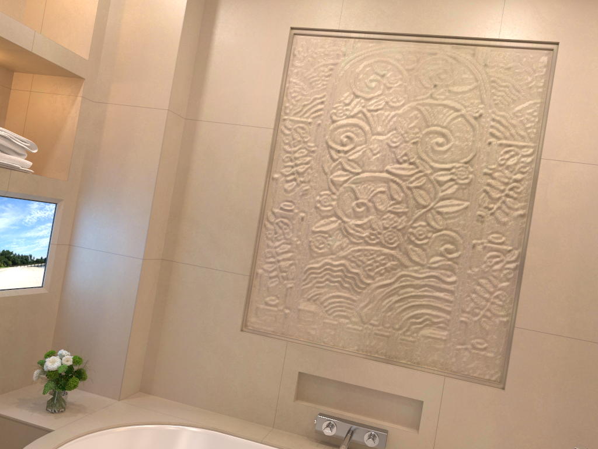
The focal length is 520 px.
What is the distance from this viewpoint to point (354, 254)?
2.13 metres

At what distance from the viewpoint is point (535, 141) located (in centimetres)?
198

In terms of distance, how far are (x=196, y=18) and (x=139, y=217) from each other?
918 millimetres

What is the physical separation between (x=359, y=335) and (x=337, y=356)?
4.8 inches

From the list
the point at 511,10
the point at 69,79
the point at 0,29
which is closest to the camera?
the point at 0,29

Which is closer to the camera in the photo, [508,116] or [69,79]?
[508,116]

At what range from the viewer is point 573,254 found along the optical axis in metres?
1.90

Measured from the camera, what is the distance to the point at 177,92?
7.34 ft

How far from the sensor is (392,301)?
2087 mm

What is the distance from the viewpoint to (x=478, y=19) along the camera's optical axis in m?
2.03

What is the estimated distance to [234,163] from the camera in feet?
7.42

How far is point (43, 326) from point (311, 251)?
46.6 inches

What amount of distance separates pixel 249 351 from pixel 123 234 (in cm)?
73

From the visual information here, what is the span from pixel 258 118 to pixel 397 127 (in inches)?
23.4

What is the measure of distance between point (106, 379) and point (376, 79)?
1.69 m

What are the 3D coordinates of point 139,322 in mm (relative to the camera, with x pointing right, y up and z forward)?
(-687, -421, 2228)

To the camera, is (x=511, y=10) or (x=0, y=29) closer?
(x=0, y=29)

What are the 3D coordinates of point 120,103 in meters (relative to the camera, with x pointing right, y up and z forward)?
(-0.78, 0.53, 2.25)

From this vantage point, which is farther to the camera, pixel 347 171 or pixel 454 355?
pixel 347 171

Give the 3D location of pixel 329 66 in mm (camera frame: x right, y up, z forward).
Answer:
(131, 670, 2206)

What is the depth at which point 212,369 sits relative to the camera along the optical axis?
2.23m

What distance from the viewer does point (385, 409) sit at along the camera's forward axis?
81.8 inches

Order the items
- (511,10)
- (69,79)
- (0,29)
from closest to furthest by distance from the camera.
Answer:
(0,29) → (511,10) → (69,79)
